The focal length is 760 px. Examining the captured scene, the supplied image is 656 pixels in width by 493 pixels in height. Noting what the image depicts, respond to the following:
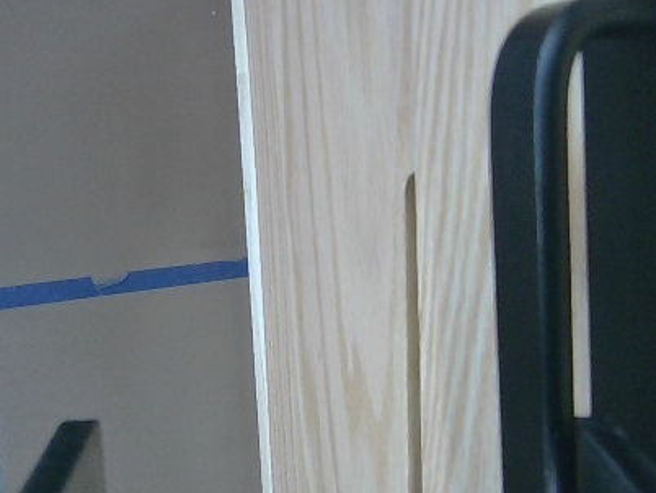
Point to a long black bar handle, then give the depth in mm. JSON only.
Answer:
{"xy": [539, 276], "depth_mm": 139}

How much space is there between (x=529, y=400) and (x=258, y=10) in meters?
0.238

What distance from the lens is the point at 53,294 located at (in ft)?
1.101

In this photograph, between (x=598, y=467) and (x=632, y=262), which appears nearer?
(x=598, y=467)

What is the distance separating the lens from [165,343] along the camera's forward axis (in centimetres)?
36.2

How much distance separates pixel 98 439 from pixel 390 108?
0.483ft

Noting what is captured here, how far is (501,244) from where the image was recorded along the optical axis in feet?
0.482

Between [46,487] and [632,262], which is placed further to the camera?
[632,262]

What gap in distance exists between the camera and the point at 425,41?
8.93 inches

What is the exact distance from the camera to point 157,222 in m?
0.353

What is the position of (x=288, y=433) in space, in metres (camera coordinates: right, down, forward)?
(-0.019, 0.087, 0.352)

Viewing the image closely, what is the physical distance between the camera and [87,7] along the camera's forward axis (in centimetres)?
32.6

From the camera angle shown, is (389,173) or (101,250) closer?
(389,173)

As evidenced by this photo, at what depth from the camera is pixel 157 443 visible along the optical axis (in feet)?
1.205

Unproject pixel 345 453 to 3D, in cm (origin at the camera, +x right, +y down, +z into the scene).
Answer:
(0.7, 8.2, 30.4)

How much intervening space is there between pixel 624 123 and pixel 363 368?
14.5 cm

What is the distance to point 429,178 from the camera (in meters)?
0.232

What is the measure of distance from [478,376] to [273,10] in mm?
178
